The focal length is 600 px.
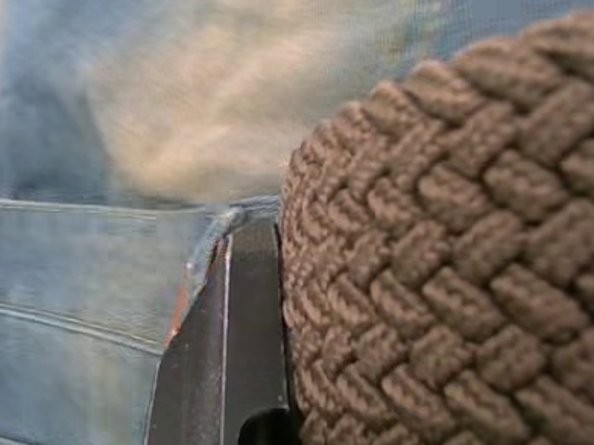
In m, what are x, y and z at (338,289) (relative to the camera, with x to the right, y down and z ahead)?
(0.004, 0.007, 0.061)

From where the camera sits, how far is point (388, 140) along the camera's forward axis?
0.061 meters

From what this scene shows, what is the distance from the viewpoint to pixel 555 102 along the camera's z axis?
0.056 meters

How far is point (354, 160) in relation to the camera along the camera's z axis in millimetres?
63

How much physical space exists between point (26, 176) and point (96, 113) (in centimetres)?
4.0

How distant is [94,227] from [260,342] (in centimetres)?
14.1

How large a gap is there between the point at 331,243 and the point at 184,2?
152mm

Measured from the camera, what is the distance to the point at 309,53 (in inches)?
5.96

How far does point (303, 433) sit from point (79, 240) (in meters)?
0.153

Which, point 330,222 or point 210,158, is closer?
point 330,222

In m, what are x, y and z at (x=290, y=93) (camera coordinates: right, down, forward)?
(-0.002, -0.032, 0.149)

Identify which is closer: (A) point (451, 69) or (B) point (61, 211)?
(A) point (451, 69)

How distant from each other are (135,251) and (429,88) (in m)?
0.131

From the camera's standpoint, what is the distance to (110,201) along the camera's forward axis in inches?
7.46

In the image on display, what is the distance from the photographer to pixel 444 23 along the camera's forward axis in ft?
0.432

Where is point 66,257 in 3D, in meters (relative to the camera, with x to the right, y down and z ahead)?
(-0.078, 0.012, 0.198)

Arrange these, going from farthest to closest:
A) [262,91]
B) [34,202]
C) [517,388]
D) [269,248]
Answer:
[34,202] > [262,91] > [269,248] > [517,388]

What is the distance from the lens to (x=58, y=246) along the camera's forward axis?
202 millimetres

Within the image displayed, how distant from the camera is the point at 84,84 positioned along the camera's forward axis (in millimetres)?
216

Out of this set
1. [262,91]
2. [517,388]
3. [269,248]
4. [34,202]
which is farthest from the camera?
[34,202]

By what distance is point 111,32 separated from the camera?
21.1 centimetres

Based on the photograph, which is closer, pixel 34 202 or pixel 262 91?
pixel 262 91
